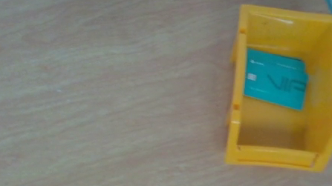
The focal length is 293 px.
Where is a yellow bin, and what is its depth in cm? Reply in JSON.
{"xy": [321, 138], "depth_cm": 34.1}
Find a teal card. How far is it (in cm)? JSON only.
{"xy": [275, 81], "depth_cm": 39.4}
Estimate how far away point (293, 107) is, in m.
0.390
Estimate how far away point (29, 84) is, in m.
0.377
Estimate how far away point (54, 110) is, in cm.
37.2
